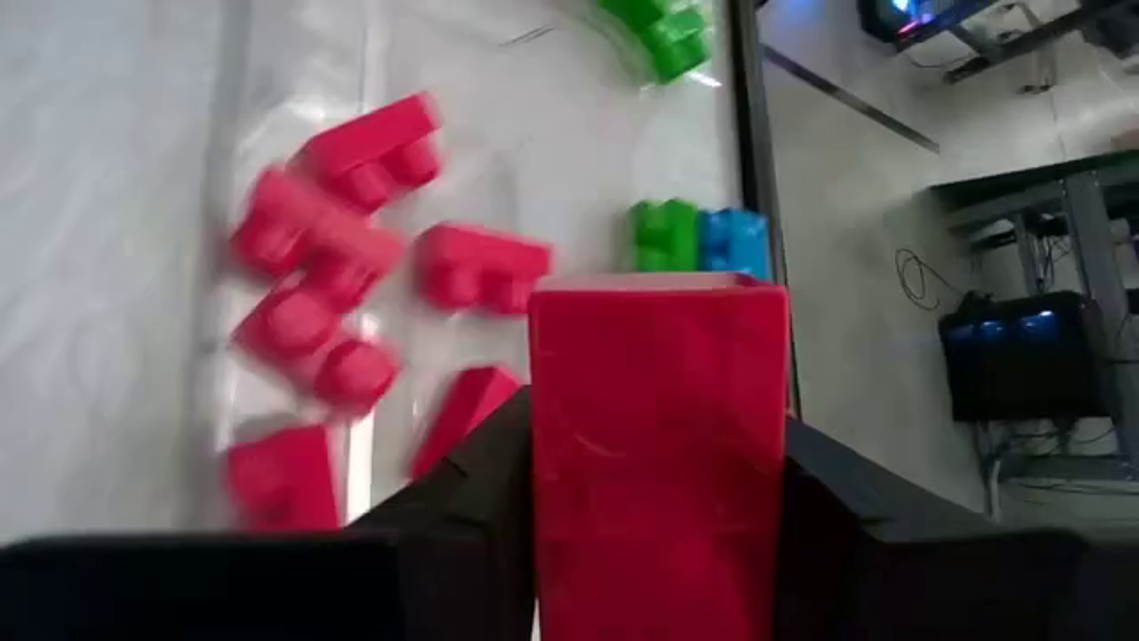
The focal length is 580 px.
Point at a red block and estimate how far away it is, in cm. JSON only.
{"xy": [659, 428], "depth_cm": 7.2}
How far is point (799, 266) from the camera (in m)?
2.088
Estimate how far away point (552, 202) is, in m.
0.364
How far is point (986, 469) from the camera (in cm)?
262.5
